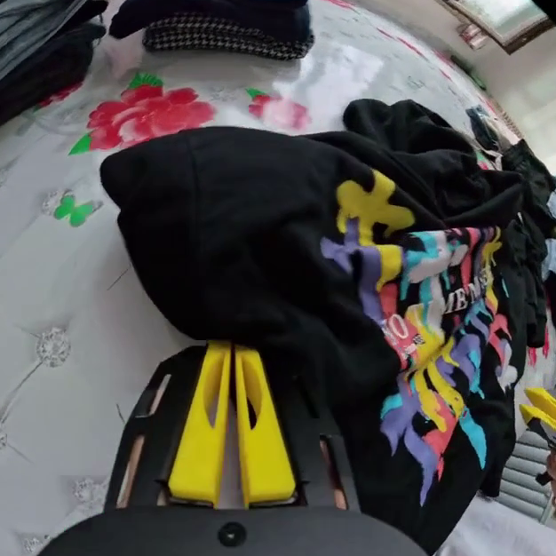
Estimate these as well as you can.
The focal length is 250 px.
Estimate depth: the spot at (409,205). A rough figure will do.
13 in.
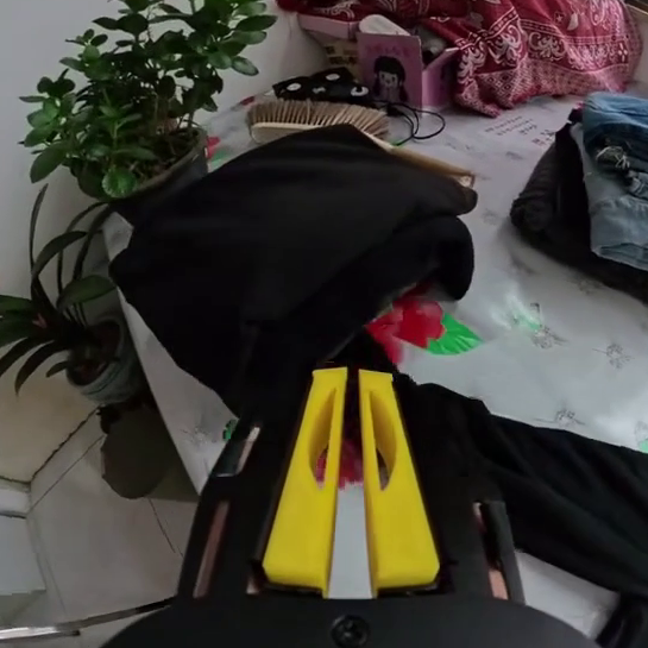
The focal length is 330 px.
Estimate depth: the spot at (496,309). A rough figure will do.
24 in.
